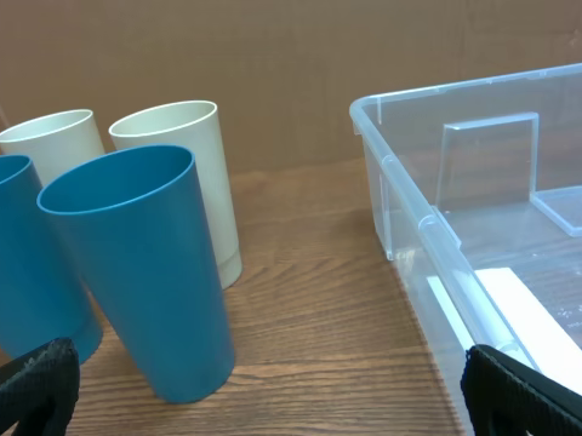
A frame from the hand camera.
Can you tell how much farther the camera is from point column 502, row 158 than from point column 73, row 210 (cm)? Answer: 16.8
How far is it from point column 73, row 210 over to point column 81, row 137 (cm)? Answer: 14.9
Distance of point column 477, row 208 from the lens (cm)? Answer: 43.5
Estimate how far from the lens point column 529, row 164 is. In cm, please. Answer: 41.4
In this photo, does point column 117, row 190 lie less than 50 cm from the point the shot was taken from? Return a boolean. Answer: true
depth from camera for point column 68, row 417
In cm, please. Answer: 8.9
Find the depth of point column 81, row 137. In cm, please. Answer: 35.8
